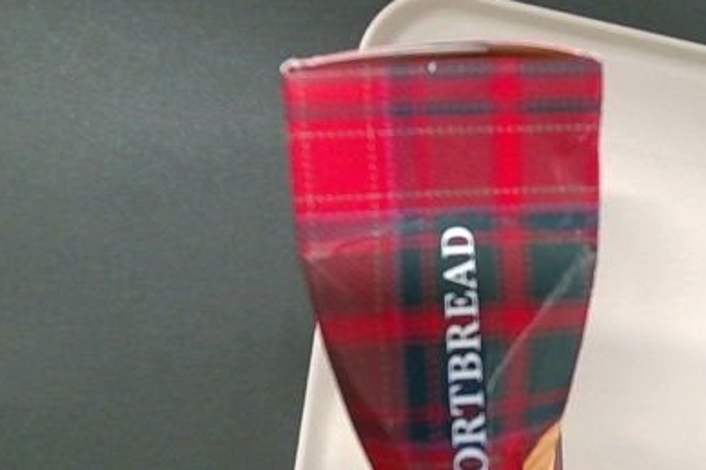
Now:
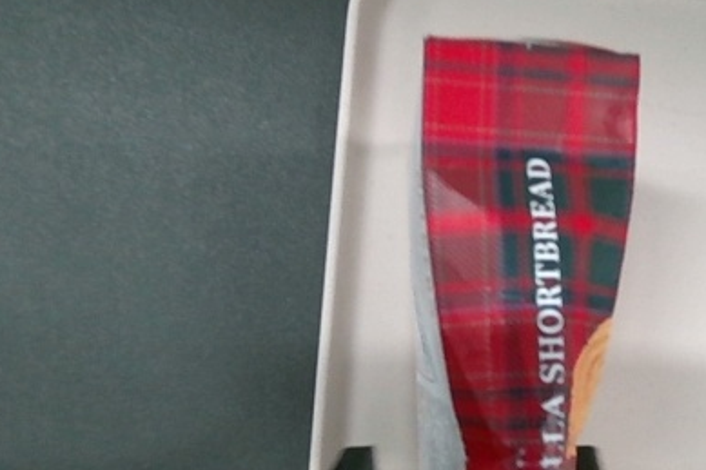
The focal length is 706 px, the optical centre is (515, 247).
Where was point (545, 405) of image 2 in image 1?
moved
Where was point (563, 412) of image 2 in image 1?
moved
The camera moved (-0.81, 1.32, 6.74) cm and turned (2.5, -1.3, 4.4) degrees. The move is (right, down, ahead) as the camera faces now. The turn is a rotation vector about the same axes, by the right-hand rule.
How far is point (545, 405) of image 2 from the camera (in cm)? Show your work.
In image 1: it moved, so can't triangulate
Estimated depth ≈ 12.1 cm
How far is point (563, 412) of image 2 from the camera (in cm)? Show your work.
In image 1: it moved, so can't triangulate
Estimated depth ≈ 12.3 cm
